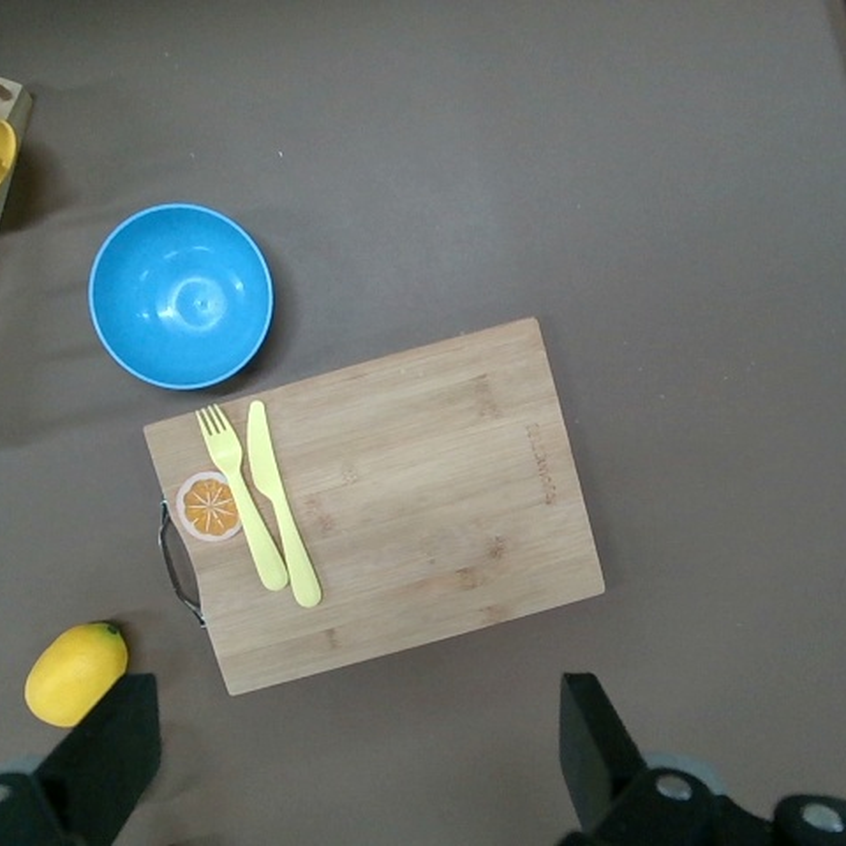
To fit around the orange near [205, 501], the fingers should spread 4.8 centimetres.
